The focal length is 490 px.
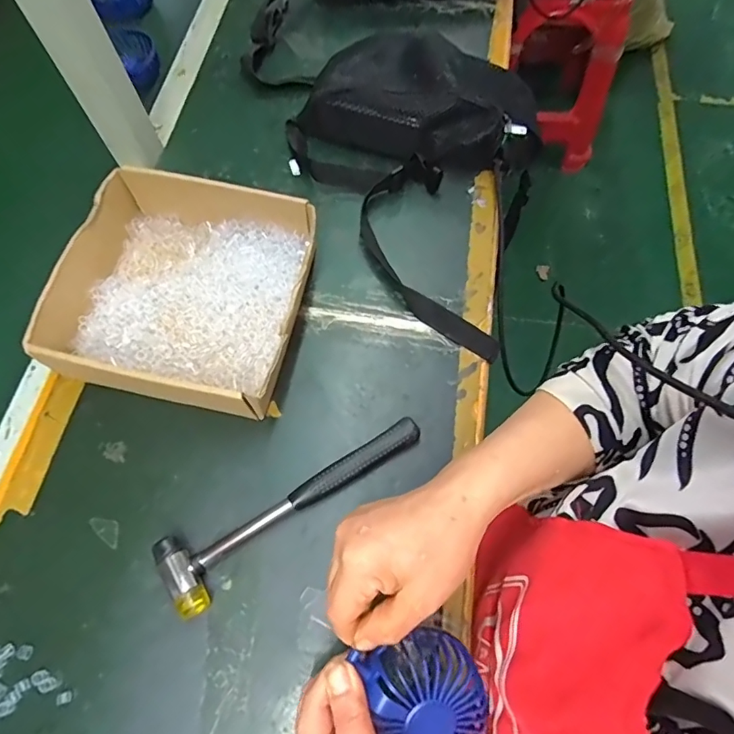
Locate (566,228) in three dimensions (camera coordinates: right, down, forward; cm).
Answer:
(53.6, -37.2, 131.2)

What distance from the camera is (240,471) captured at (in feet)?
1.422

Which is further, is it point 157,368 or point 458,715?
point 157,368

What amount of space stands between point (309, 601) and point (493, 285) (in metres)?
0.344

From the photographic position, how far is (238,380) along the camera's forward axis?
1.477 ft

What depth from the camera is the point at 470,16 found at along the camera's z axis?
25.73 inches

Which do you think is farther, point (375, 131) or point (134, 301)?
point (375, 131)

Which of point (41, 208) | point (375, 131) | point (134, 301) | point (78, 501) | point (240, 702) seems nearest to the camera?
point (240, 702)

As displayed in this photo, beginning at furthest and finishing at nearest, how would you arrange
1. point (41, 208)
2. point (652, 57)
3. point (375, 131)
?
point (652, 57)
point (41, 208)
point (375, 131)

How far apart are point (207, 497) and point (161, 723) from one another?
0.161m

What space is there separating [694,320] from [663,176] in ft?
4.196

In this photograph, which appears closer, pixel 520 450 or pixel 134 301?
pixel 520 450

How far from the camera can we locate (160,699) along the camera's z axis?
36.0cm

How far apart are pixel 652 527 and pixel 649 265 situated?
4.045ft

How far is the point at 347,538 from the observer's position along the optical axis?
303 mm

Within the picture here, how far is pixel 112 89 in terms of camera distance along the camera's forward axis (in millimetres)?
472

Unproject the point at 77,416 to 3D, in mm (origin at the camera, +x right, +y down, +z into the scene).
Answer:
(-266, 45, 448)

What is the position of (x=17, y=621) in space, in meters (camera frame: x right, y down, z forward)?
(-0.273, 0.198, 0.380)

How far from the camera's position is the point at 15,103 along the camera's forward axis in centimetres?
75.4

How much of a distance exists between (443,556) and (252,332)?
274 mm

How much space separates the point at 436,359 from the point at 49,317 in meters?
0.347

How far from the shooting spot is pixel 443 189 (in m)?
0.546

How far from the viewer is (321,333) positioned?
48.2 centimetres
